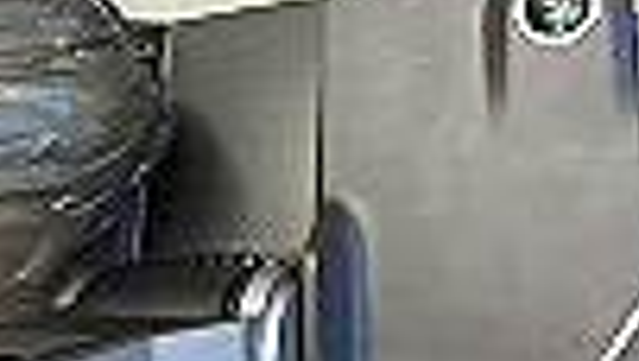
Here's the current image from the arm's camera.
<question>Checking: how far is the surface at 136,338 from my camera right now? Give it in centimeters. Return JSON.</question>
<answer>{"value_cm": 27.6}</answer>
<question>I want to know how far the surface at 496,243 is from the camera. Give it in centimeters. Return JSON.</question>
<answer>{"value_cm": 39.5}</answer>
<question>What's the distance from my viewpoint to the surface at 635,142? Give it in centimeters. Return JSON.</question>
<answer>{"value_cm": 38.1}</answer>
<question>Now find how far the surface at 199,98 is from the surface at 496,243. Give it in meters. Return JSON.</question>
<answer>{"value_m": 0.304}</answer>
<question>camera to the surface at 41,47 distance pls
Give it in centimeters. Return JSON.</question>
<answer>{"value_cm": 36.2}</answer>
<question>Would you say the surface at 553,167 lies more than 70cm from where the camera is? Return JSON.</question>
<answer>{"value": false}</answer>
